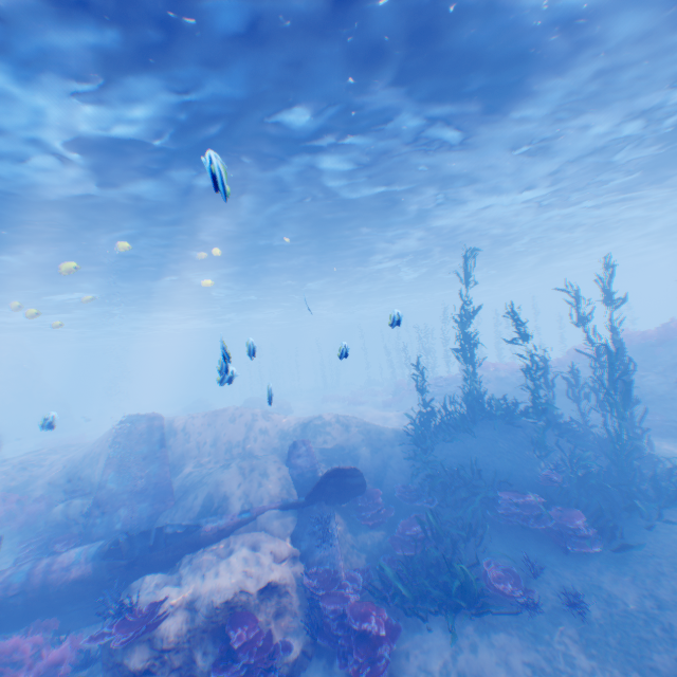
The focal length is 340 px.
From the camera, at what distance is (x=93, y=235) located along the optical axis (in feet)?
54.9

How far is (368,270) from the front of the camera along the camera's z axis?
32281mm

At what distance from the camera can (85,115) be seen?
920 cm

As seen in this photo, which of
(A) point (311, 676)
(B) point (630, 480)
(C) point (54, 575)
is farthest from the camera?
(B) point (630, 480)

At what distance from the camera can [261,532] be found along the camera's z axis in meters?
9.78

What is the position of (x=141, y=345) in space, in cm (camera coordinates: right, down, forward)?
(-4637, 162, 7956)

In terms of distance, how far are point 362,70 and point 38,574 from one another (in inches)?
621

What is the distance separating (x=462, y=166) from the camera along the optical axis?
1469 cm

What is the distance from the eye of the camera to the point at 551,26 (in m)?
8.33

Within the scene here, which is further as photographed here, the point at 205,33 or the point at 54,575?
the point at 54,575

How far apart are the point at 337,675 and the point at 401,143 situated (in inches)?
606

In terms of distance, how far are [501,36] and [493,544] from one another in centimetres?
1330

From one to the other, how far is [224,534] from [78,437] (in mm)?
31662

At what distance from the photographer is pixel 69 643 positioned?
308 inches

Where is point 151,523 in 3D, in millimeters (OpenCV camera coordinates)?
(-6205, 6135, 11250)

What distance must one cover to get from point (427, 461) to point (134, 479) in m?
10.7

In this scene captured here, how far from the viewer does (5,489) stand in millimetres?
15609

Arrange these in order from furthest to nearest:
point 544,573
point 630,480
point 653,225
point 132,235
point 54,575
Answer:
point 653,225
point 132,235
point 630,480
point 54,575
point 544,573

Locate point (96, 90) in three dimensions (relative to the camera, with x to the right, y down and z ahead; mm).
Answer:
(-6025, -6183, 8438)

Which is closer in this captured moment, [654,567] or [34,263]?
[654,567]

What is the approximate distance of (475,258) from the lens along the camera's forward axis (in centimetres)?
3328

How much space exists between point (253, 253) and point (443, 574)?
20.3 metres

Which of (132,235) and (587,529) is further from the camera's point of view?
(132,235)
